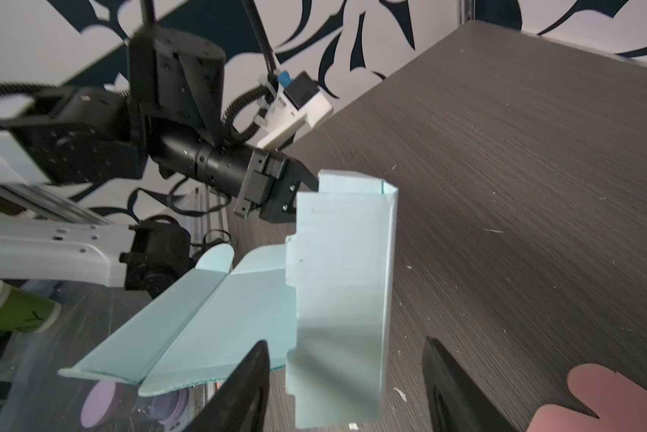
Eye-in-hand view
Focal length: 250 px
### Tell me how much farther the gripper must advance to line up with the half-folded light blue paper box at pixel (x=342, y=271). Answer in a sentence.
The fingertips would come level with the half-folded light blue paper box at pixel (x=342, y=271) after a forward move of 0.6 inches.

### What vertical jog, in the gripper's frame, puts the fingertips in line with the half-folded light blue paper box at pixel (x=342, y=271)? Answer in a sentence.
The gripper's vertical error to the half-folded light blue paper box at pixel (x=342, y=271), expressed in its own frame, is 0.9 inches up.

